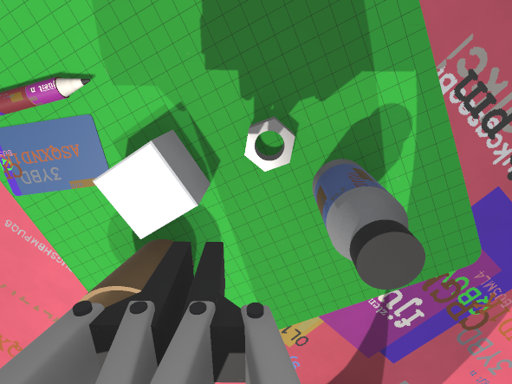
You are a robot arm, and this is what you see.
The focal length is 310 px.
Operator: What's the horizontal offset of the bottle at 367,225 from the tool tip in this view in cm?
Robot: 7.4 to the right
Operator: If the end effector travels 20 cm straight along where it's pointed, does it stop short of the cube at 154,185?
Robot: No.
Operator: Is the cube at 154,185 left or right of the gripper, and by how much in cm?
Robot: 4.2 to the left
Operator: how far do my fingers have to go to hit the marker at 27,96, each way
Report lengths in cm.
Robot: 13.6 to the left, then 5.6 up, then 11.7 forward
Operator: Relative to where the hand is now, is pixel 466,302 left or right?
Robot: right
Operator: How close are the fingertips to the nut at 279,156, distance-wise in cm? Leave out the unit.
Robot: 11.9
